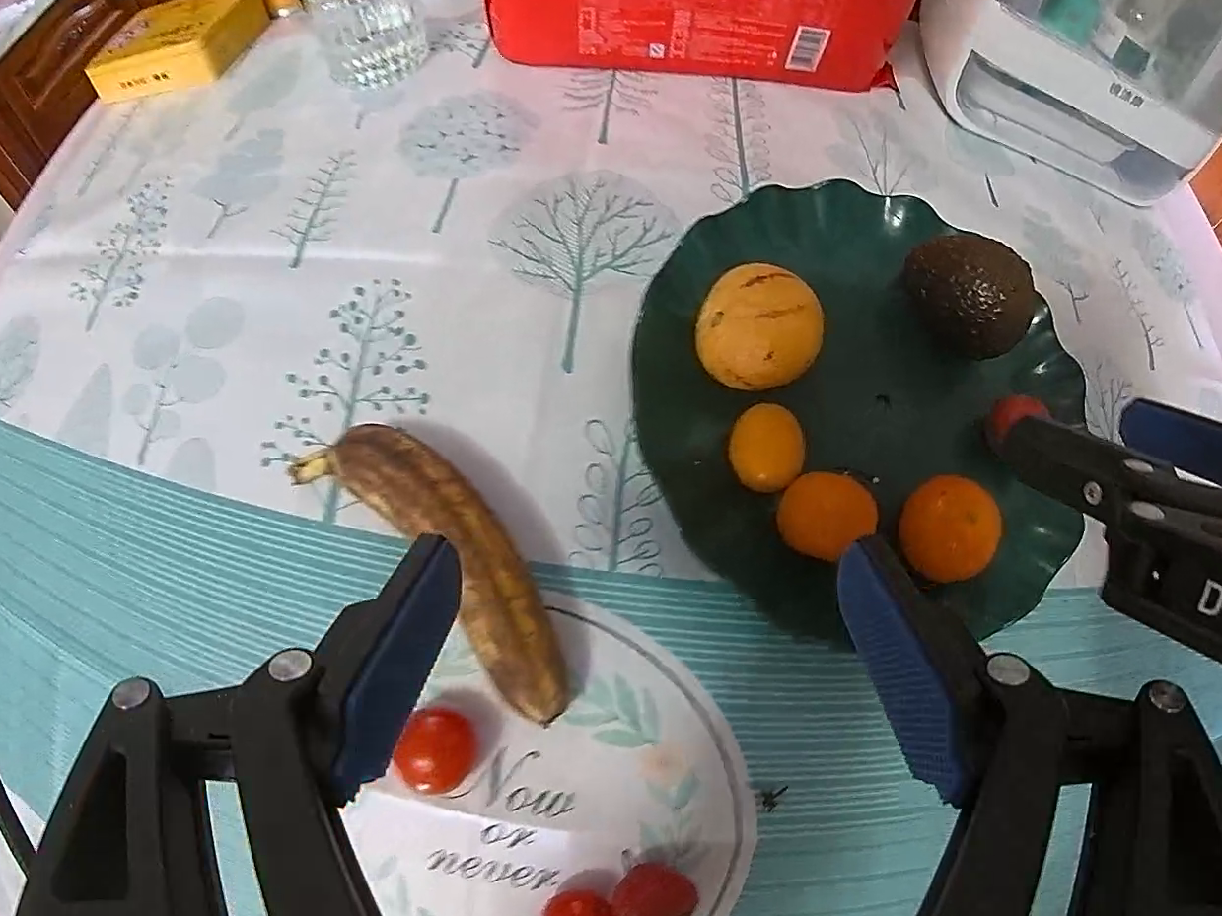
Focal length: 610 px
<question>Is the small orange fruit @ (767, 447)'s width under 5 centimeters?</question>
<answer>yep</answer>
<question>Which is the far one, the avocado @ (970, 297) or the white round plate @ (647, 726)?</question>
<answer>the avocado</answer>
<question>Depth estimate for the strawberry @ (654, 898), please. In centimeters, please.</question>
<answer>16 centimeters</answer>
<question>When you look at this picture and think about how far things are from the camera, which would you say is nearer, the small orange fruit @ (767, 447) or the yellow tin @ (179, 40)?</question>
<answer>the small orange fruit</answer>
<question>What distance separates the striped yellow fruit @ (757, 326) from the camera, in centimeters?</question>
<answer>24 centimeters</answer>
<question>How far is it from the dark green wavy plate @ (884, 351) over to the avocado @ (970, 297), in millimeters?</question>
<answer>52 millimeters</answer>
